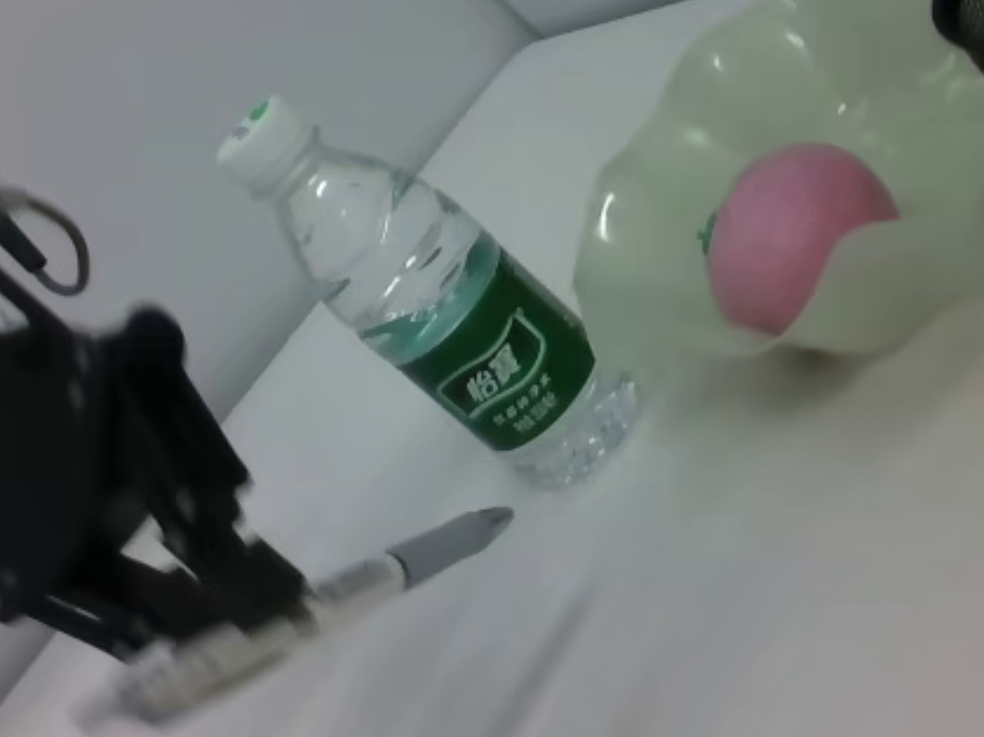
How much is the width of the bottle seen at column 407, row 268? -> Approximately 5.7 cm.
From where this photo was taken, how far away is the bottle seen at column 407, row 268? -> It's roughly 49.2 cm from the lens.
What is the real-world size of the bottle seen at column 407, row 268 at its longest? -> 18.0 cm, roughly.
